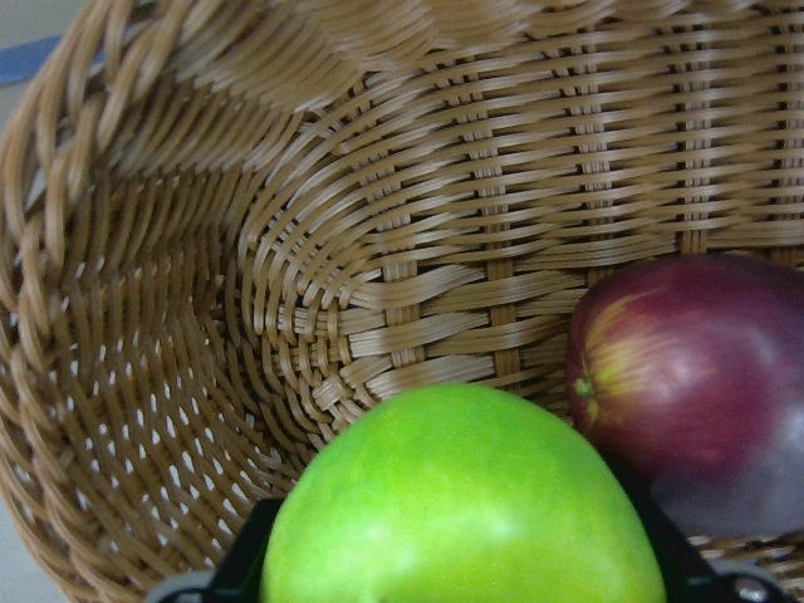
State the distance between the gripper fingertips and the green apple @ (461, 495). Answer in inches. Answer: 2.0 in
